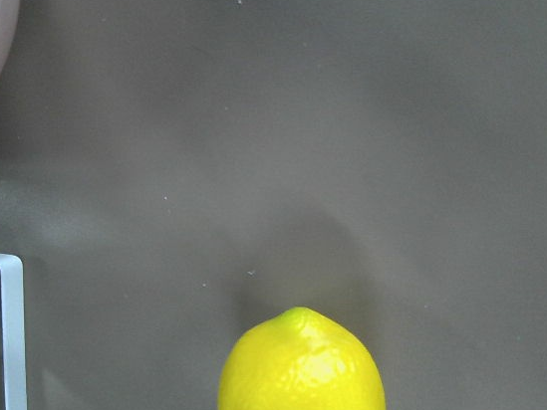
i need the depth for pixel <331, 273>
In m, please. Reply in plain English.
Pixel <331, 273> is at a depth of 0.205 metres.
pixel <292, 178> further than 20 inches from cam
No
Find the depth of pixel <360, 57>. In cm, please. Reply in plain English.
The distance between the lens and pixel <360, 57> is 19.5 centimetres.
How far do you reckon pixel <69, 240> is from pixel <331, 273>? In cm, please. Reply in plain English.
Between pixel <69, 240> and pixel <331, 273>, the distance is 12.6 centimetres.
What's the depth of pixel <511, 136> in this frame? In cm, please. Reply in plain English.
Pixel <511, 136> sits 19.0 centimetres from the camera.
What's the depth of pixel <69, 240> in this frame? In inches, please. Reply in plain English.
Seen from the camera, pixel <69, 240> lies at a depth of 8.7 inches.
